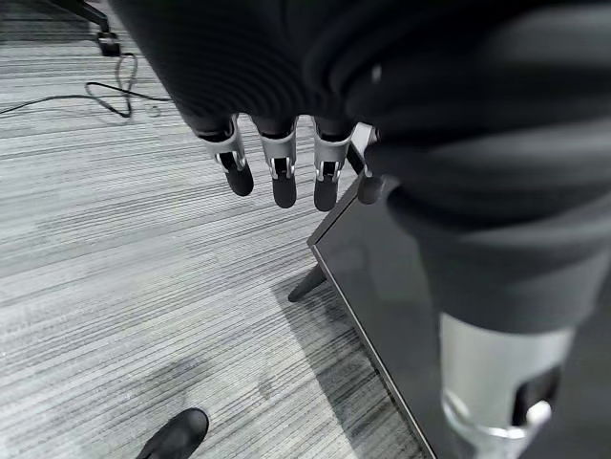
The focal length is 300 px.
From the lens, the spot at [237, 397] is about 0.557 metres away.
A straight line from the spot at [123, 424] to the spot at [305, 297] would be 0.394 metres long.
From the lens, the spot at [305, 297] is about 0.699 metres away.
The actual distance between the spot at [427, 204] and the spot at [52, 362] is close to 0.632 metres.
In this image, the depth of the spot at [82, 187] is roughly 0.613 metres.
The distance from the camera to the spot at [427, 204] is 0.062 metres.
